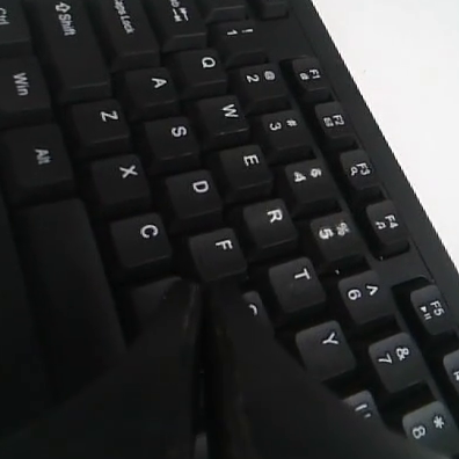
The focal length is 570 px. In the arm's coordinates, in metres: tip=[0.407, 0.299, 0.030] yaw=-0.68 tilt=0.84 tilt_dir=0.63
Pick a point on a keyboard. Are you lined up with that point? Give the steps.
Keyboard: at (125, 137)
Where the gripper would land if lowered vertically: (172, 370)
Error right in the picture ≈ -0.016 m
Error up in the picture ≈ 0.064 m
Picture right, in the arm's axes = (cos(yaw), sin(yaw)) = (cos(-0.68), sin(-0.68)) = (0.778, -0.629)
Picture up, in the arm's axes = (-sin(yaw), cos(yaw)) = (0.629, 0.778)
Move = error right × picture right + error up × picture up = -0.016 × (0.778, -0.629) + 0.064 × (0.629, 0.778) = (0.028, 0.060) m
Target = tip + move = (0.407, 0.299) + (0.028, 0.060) = (0.435, 0.359) m
Distance to move = √(0.028² + 0.060²) = 0.066 m
Lined up (within 0.02 m)? 0.066 ≥ 0.02, so no
